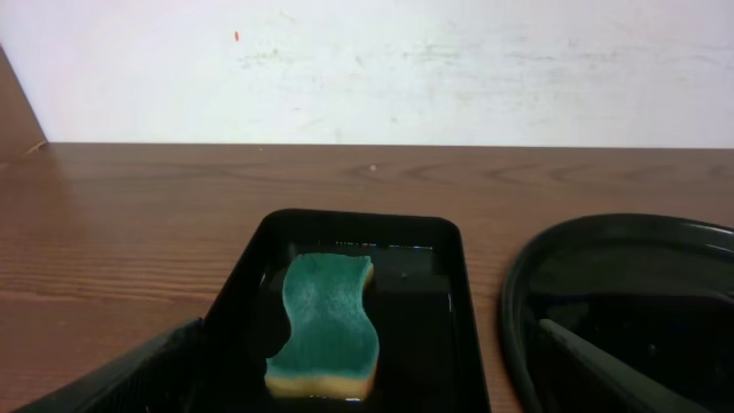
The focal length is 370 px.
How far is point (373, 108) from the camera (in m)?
0.569
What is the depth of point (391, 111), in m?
0.573
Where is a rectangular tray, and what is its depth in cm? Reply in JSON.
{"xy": [429, 379], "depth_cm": 25.8}
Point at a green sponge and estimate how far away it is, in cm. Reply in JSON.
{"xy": [322, 365], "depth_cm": 23.7}
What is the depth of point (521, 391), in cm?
24.9
